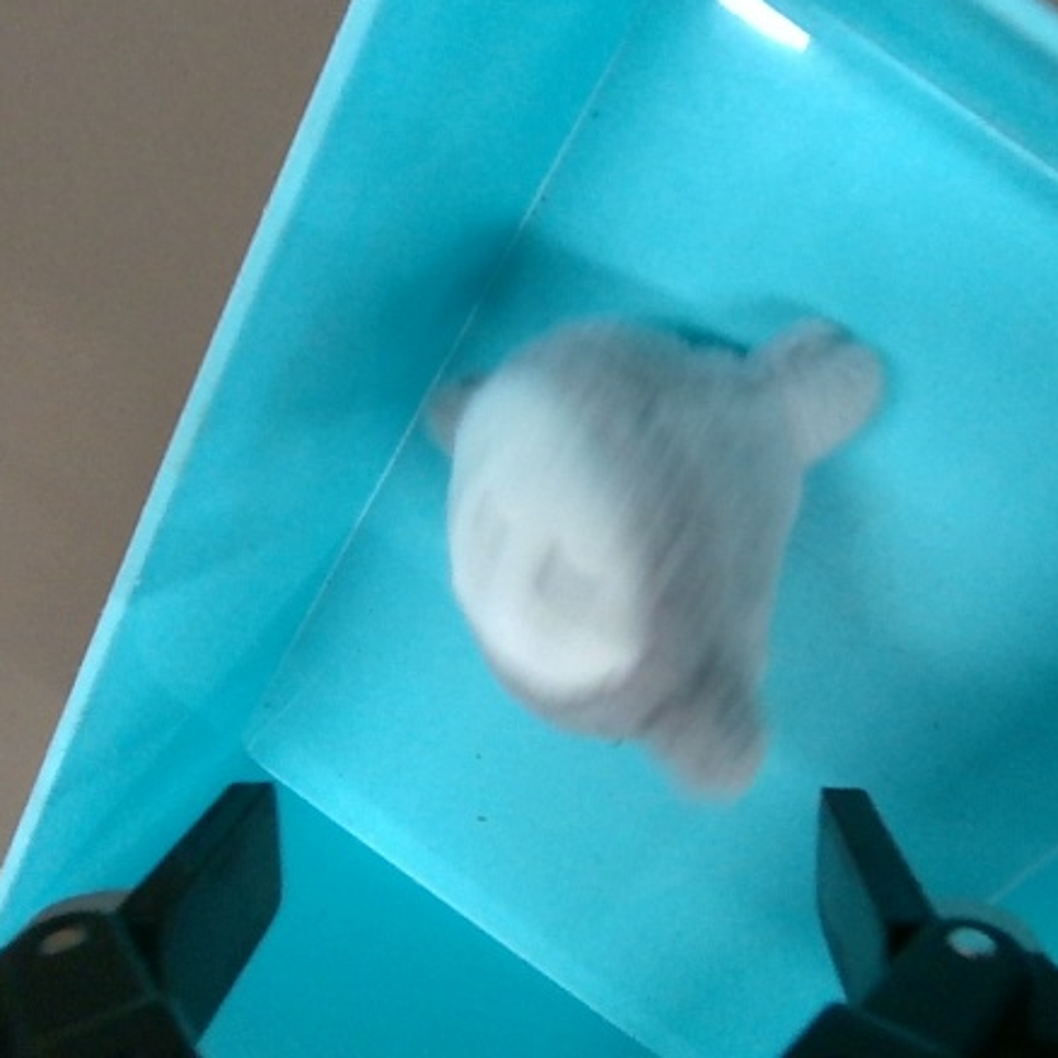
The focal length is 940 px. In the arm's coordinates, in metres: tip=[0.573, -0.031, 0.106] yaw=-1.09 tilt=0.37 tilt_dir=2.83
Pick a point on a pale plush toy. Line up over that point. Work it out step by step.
Pale plush toy: at (621, 551)
Spot straight below the gripper: (674, 577)
Error right in the image: about 0.007 m (as if seen from straight overhead; perspective puts the point's pixel left of the landing spot)
Error up in the image: about 0.045 m
Image right, in the arm's axes = (cos(yaw), sin(yaw)) = (cos(-1.09), sin(-1.09)) = (0.462, -0.887)
Image up, in the arm's axes = (-sin(yaw), cos(yaw)) = (0.887, 0.462)
Move = error right * image right + error up * image up = 0.007 * (0.462, -0.887) + 0.045 * (0.887, 0.462) = (0.043, 0.015) m
Target = tip + move = (0.573, -0.031) + (0.043, 0.015) = (0.616, -0.016) m
Length of the move = sqrt(0.043^2 + 0.015^2) = 0.046 m
Lined up before moving (within 0.02 m)? 0.046 >= 0.02, so no
